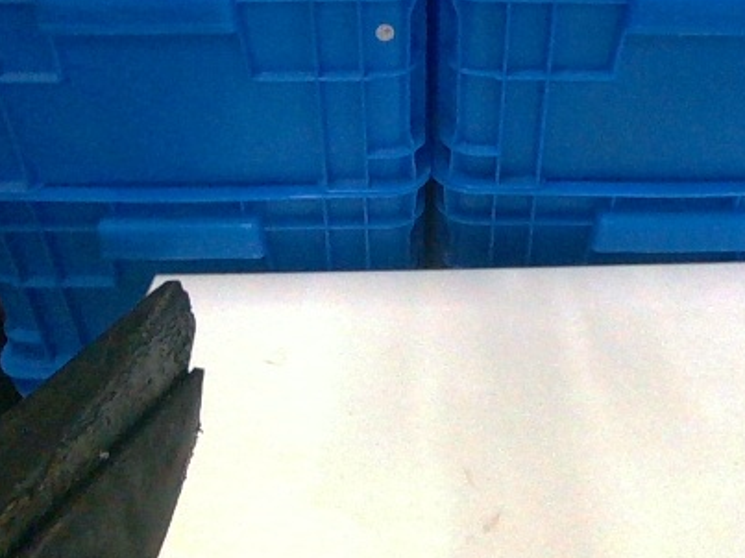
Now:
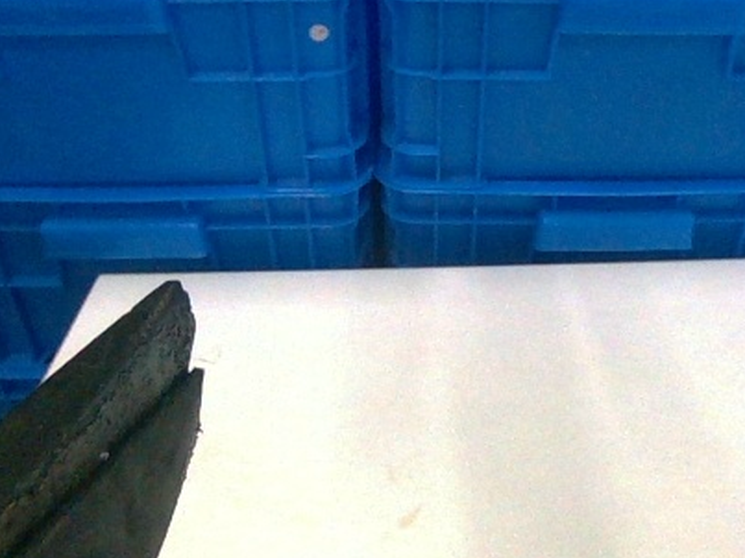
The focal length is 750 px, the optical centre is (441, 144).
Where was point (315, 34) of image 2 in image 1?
[381, 34]
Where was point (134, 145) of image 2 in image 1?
[194, 145]
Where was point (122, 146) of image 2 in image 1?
[182, 146]
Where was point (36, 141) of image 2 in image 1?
[95, 141]
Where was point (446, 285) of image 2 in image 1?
[504, 287]
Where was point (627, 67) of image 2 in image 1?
[692, 68]
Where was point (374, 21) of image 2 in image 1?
[437, 21]
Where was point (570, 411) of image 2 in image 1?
[640, 414]
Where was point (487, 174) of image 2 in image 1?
[546, 175]
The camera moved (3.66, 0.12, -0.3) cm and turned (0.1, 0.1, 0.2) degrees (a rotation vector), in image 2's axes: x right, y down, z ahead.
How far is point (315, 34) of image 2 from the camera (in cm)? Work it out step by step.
In image 1: (381, 34)
Lens distortion: small
Corrected for the turn = (381, 34) rotated by (-0.1, -0.1, -0.2) degrees = (379, 36)
Shift in x = 379 - 315 = 64 px
Pixels from centre = 379 - 441 = -62 px
Depth = (focal length · move right - pixels from centre · move ahead) / shift = (750 · 3.66 - (-62) · (-0.3)) / 64 = (2745 - 18.6) / 64 = 2726.4 / 64 = 42.6 cm
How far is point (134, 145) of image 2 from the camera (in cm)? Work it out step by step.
In image 1: (194, 145)
Lens distortion: small
Corrected for the turn = (194, 145) rotated by (-0.1, -0.1, -0.2) degrees = (193, 147)
Shift in x = 193 - 134 = 59 px
Pixels from centre = 193 - 441 = -248 px
Depth = (focal length · move right - pixels from centre · move ahead) / shift = (750 · 3.66 - (-248) · (-0.3)) / 59 = (2745 - 74.4) / 59 = 2670.6 / 59 = 45.3 cm
